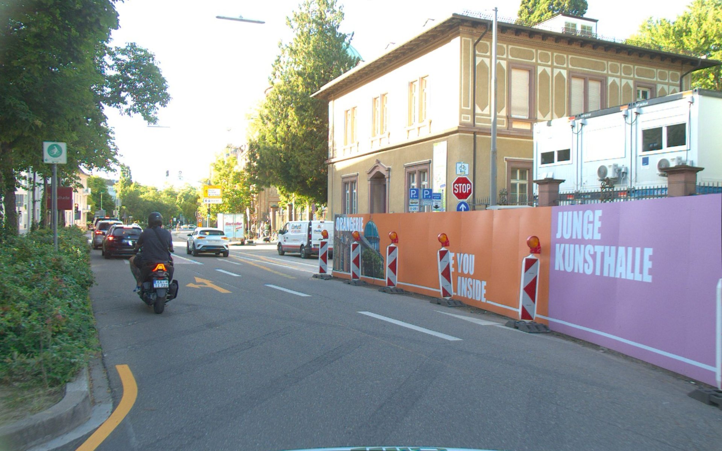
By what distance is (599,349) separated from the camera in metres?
8.32

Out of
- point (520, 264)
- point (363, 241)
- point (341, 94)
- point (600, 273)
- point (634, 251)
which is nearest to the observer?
point (634, 251)

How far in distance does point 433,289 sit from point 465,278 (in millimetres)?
1110

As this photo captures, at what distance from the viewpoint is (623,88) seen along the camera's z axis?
102 ft

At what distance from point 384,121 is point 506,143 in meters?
8.71

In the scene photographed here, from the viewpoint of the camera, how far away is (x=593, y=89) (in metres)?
30.6

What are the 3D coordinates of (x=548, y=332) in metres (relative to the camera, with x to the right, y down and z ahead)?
(2.92, 1.69, 9.78)

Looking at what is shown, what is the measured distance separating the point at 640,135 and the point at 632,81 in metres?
12.8

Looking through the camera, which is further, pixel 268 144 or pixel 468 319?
pixel 268 144

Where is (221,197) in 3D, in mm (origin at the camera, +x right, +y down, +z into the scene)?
(-13788, -2207, 57565)

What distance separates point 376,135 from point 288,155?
9.03 meters

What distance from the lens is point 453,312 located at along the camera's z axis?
38.6ft

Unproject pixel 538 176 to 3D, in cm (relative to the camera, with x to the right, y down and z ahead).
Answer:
(699, -175, 2471)

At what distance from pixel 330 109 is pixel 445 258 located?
29.5 metres

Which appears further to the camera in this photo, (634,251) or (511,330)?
(511,330)

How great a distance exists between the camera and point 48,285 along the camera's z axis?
813cm

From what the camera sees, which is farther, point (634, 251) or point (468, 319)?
point (468, 319)

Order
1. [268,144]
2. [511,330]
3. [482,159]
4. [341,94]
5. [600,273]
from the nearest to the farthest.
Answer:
1. [600,273]
2. [511,330]
3. [482,159]
4. [341,94]
5. [268,144]

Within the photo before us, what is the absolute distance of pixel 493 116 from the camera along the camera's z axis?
2449 centimetres

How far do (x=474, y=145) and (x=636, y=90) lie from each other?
10722 mm

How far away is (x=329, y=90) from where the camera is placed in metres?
40.2

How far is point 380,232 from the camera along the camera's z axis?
17.1 meters

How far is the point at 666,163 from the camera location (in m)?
18.9
